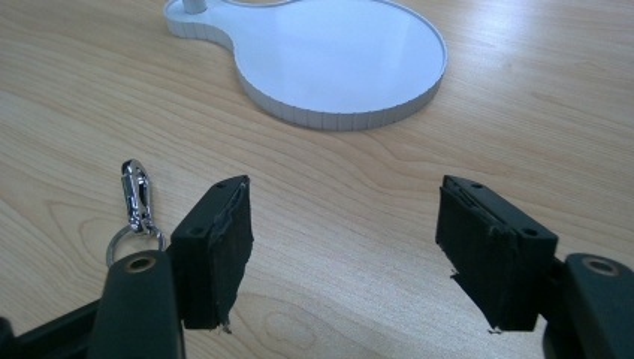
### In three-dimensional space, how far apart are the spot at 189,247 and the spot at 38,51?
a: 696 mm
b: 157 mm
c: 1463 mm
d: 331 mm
d

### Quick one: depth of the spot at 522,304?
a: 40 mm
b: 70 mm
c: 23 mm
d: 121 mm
b

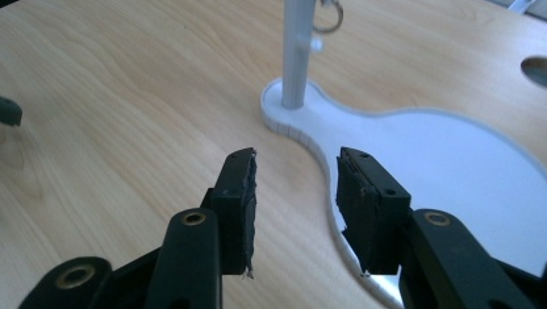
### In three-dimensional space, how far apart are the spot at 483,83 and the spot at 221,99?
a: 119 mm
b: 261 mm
b

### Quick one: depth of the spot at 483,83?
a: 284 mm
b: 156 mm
a

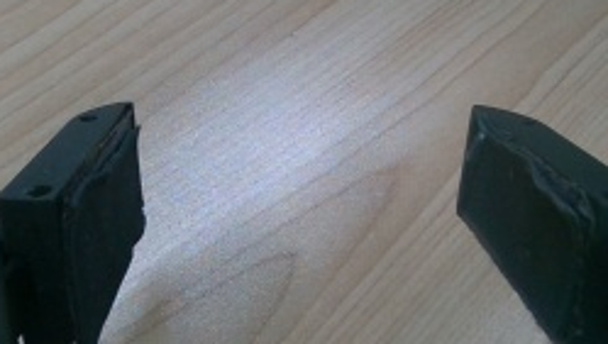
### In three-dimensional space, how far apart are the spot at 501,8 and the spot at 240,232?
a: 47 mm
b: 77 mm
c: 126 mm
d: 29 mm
c

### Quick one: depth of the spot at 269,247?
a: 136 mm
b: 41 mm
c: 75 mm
a

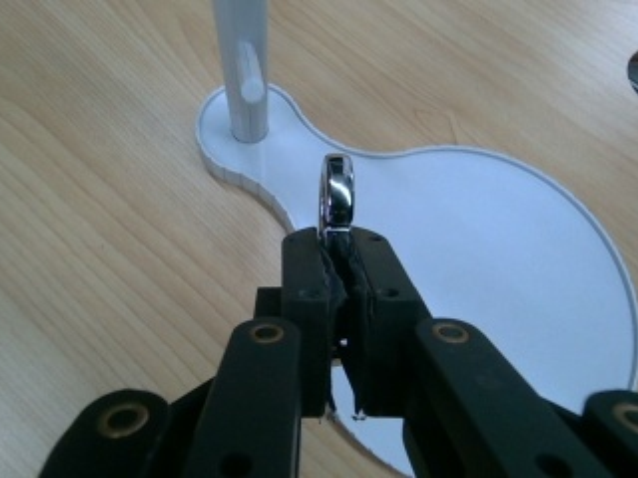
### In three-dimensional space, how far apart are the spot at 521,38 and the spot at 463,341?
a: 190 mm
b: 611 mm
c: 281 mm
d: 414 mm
c

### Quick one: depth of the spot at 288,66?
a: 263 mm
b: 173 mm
a

